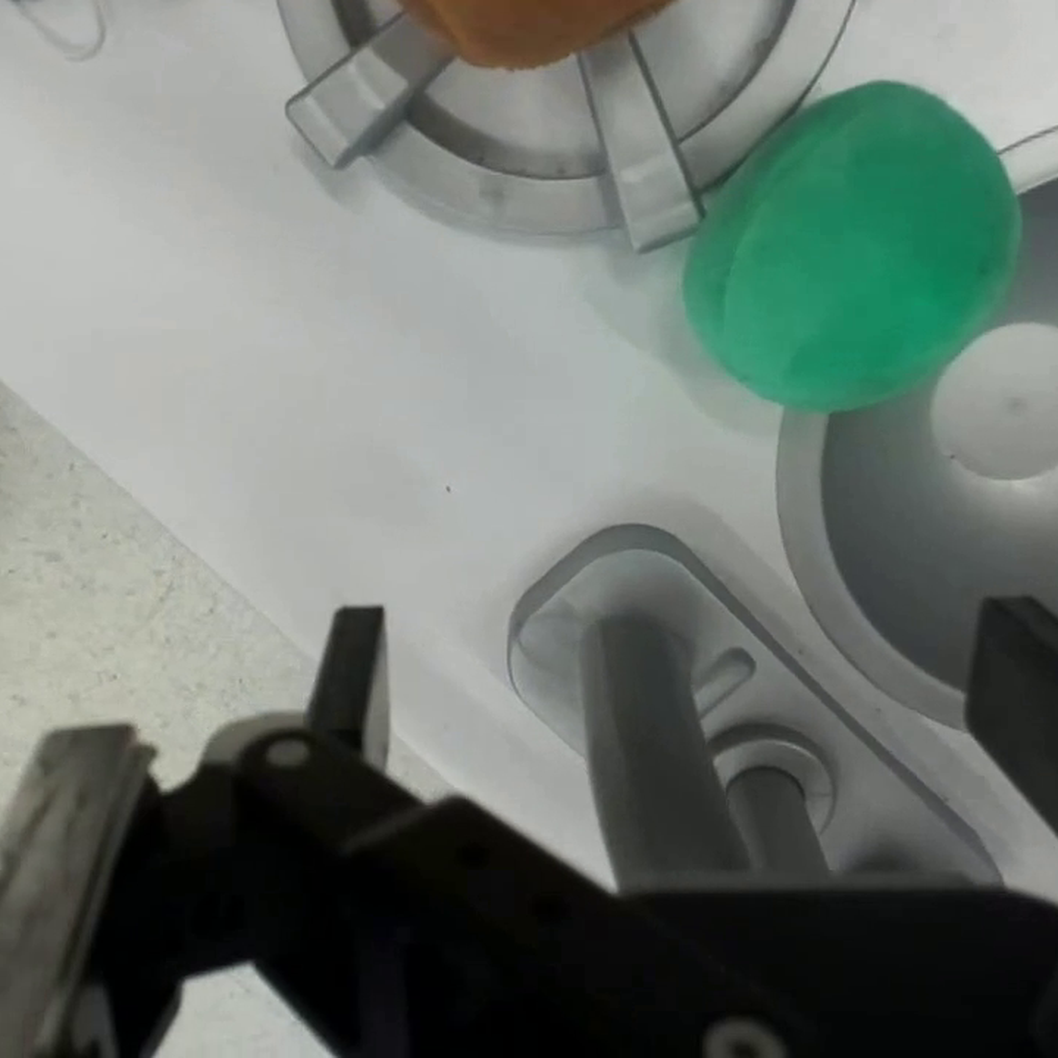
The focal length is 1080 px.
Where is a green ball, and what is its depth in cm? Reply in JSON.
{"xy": [853, 259], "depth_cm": 21.2}
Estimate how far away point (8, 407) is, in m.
0.872
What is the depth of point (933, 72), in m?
0.259
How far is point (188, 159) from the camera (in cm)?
27.9
